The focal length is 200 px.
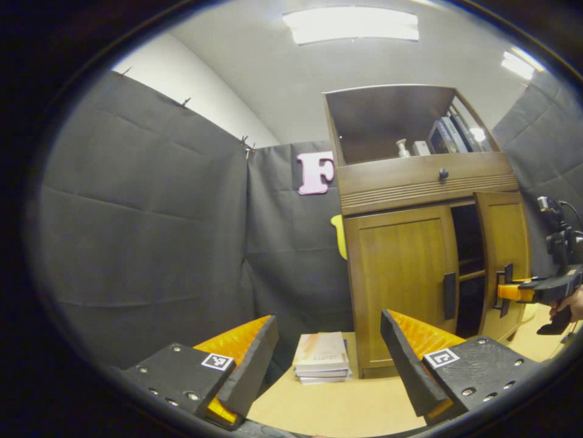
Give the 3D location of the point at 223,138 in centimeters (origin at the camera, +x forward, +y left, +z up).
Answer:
(117.6, 49.1, 61.6)

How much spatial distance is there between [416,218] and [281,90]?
2.422 metres

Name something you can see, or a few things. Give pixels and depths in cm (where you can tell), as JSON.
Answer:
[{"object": "dark vertical handle", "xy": [449, 295], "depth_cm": 34.2}, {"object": "table", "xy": [338, 404]}, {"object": "brown wooden shoe cabinet", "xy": [423, 182], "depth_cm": 42.2}]

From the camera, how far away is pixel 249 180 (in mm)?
1294

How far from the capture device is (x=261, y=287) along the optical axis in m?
1.061

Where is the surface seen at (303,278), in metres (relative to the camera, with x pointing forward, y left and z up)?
(1.055, -0.062, -0.385)

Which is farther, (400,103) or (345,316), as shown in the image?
(345,316)

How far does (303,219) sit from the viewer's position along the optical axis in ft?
3.803

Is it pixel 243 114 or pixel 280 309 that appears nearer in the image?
pixel 280 309

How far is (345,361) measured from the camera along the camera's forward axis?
0.406 meters

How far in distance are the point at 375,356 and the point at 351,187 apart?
56.1 cm

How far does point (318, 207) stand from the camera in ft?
3.844

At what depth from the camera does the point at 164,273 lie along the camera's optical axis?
0.619 metres

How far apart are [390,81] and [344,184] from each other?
7.478 feet

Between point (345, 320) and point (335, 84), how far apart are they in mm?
2664

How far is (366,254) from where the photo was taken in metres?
0.448

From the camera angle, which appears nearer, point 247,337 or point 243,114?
point 247,337

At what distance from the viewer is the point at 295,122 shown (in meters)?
2.536
